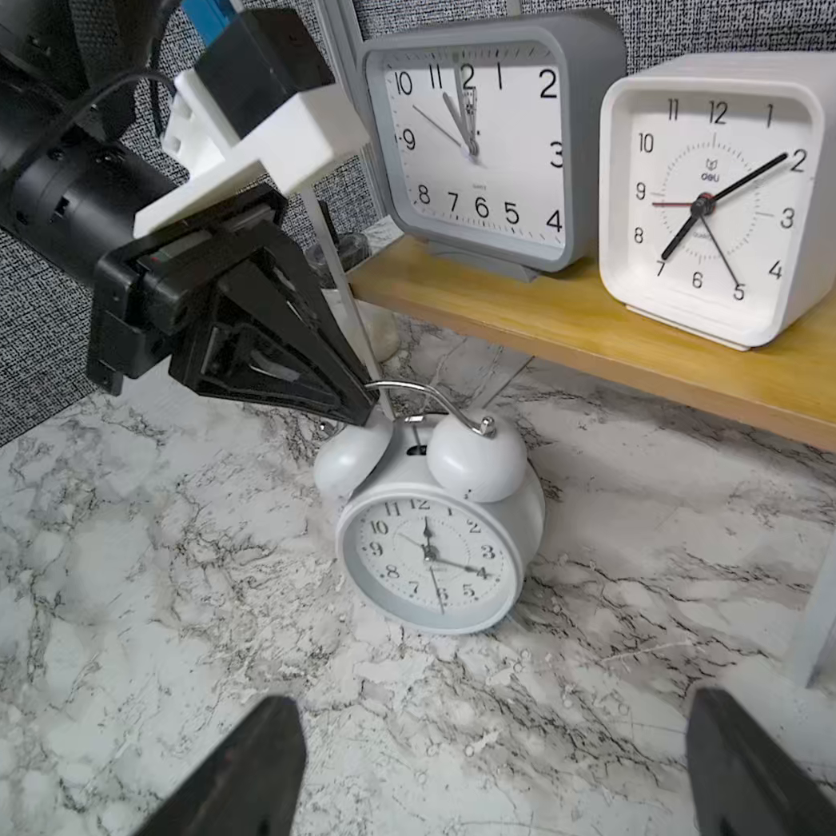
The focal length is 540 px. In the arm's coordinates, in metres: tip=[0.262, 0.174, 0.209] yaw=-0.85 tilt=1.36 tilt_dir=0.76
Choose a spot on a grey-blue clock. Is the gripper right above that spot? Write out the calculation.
Grey-blue clock: at (476, 139)
Spot straight below the gripper: below the image
Error right in the image ~ -0.005 m
Error up in the image ~ 0.258 m
Image right, in the arm's axes = (cos(yaw), sin(yaw)) = (cos(-0.85), sin(-0.85)) = (0.660, -0.751)
Image up, in the arm's axes = (-sin(yaw), cos(yaw)) = (0.751, 0.660)
Move = error right * image right + error up * image up = -0.005 * (0.660, -0.751) + 0.258 * (0.751, 0.660) = (0.190, 0.174) m
Goal = tip + move = (0.262, 0.174) + (0.190, 0.174) = (0.452, 0.348) m
Distance to move = sqrt(0.190**2 + 0.174**2) = 0.258 m
Lined up (within 0.02 m)? 0.258 >= 0.02, so no
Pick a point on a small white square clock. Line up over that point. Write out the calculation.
Small white square clock: at (718, 197)
Spot straight below the gripper: below the image
Error right in the image ~ 0.087 m
Error up in the image ~ 0.159 m
Image right, in the arm's axes = (cos(yaw), sin(yaw)) = (cos(-0.85), sin(-0.85)) = (0.660, -0.751)
Image up, in the arm's axes = (-sin(yaw), cos(yaw)) = (0.751, 0.660)
Move = error right * image right + error up * image up = 0.087 * (0.660, -0.751) + 0.159 * (0.751, 0.660) = (0.177, 0.040) m
Goal = tip + move = (0.262, 0.174) + (0.177, 0.040) = (0.439, 0.214) m
Distance to move = sqrt(0.177**2 + 0.040**2) = 0.181 m
Lined up to begin with (within 0.02 m)? 0.181 >= 0.02, so no
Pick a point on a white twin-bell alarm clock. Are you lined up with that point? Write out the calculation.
White twin-bell alarm clock: at (433, 555)
Spot straight below the gripper: below the image
Error right in the image ~ -0.056 m
Error up in the image ~ 0.140 m
Image right, in the arm's axes = (cos(yaw), sin(yaw)) = (cos(-0.85), sin(-0.85)) = (0.660, -0.751)
Image up, in the arm's axes = (-sin(yaw), cos(yaw)) = (0.751, 0.660)
Move = error right * image right + error up * image up = -0.056 * (0.660, -0.751) + 0.140 * (0.751, 0.660) = (0.068, 0.134) m
Goal = tip + move = (0.262, 0.174) + (0.068, 0.134) = (0.330, 0.308) m
Distance to move = sqrt(0.068**2 + 0.134**2) = 0.150 m
Lined up (within 0.02 m)? 0.150 >= 0.02, so no
